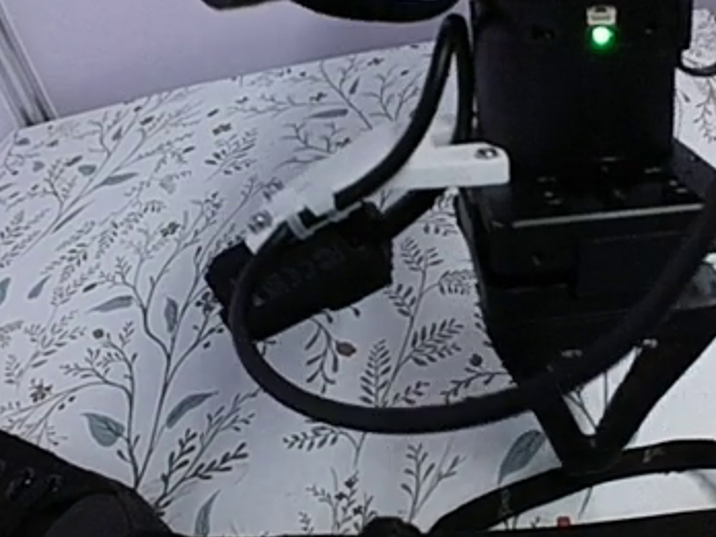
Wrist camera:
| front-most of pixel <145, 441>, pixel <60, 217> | pixel <145, 441> |
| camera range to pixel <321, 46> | 63.3 centimetres |
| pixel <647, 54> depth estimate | 15.6 centimetres |
